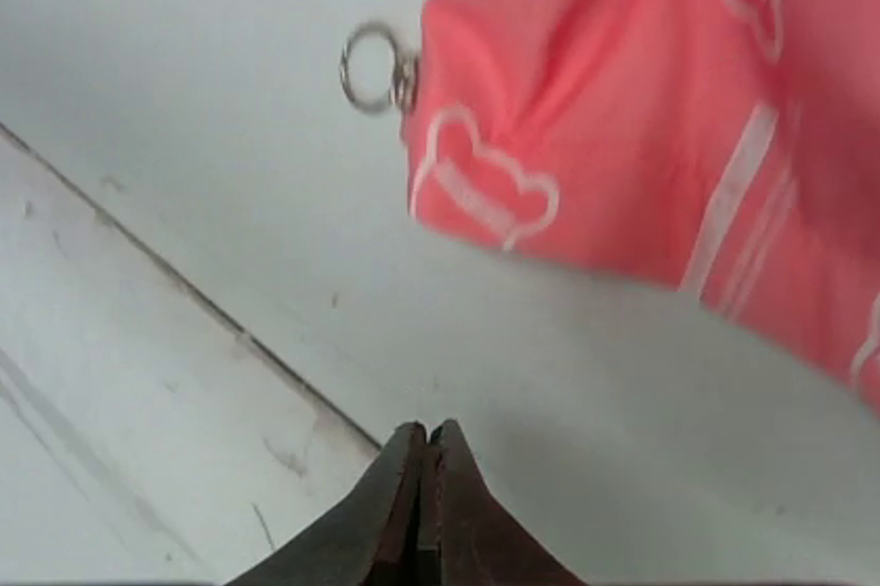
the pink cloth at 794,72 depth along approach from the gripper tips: 4 centimetres.
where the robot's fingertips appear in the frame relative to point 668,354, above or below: Below.
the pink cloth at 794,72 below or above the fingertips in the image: Above.
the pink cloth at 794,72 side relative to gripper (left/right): Right.
